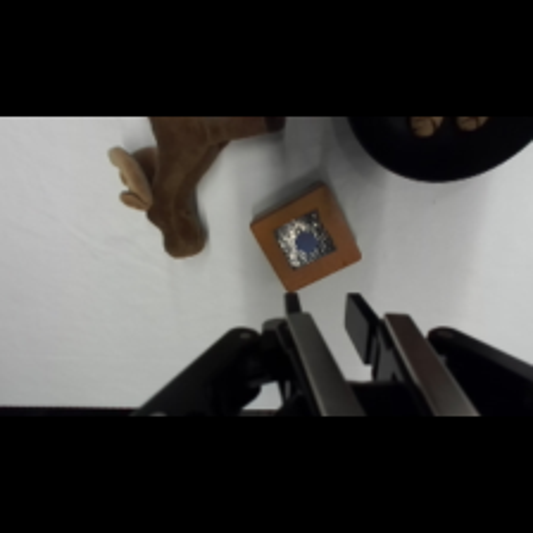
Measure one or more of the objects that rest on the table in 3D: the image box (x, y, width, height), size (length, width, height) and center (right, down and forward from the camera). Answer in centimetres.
brown moose plush toy: [109, 117, 177, 142]; [16.4, 11.4, 5.7]; [-7.6, -10.7, 29.4] cm

